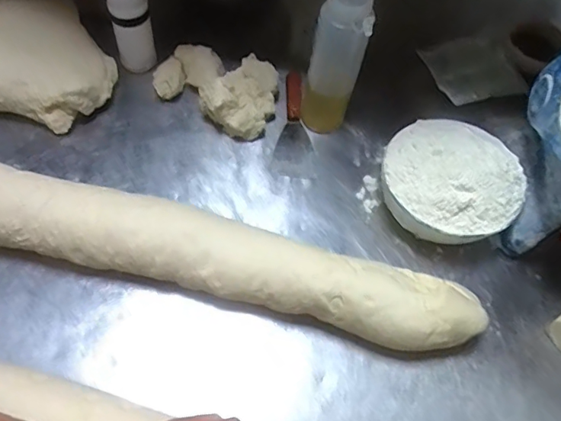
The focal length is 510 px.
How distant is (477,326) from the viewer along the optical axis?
0.64 m

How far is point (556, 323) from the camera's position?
0.69 m

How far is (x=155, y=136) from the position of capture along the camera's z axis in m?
0.83

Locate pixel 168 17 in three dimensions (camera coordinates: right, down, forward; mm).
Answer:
(-188, -321, 833)

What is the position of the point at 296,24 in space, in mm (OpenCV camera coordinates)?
(30, -371, 1018)

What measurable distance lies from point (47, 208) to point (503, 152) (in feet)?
2.03

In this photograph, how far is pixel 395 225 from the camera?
0.77 m

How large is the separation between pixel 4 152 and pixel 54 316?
0.980 feet

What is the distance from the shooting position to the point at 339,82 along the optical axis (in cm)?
76.1

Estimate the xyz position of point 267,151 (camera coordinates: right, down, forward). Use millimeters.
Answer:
(-21, -97, 828)

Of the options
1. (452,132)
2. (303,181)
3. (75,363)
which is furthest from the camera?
(303,181)

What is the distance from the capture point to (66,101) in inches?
30.18

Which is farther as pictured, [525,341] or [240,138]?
[240,138]

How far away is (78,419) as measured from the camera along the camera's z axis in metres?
0.53

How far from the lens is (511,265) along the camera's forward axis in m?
0.77

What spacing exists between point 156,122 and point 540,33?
729 millimetres

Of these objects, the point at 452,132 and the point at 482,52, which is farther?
the point at 482,52

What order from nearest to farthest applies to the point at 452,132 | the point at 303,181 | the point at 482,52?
the point at 452,132 → the point at 303,181 → the point at 482,52

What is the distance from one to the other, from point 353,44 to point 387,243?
0.944 feet

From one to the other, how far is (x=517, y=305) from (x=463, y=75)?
40.0 cm

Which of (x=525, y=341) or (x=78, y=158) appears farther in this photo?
(x=78, y=158)

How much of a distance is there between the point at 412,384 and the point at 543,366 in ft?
0.58

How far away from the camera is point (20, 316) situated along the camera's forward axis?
66.0 centimetres
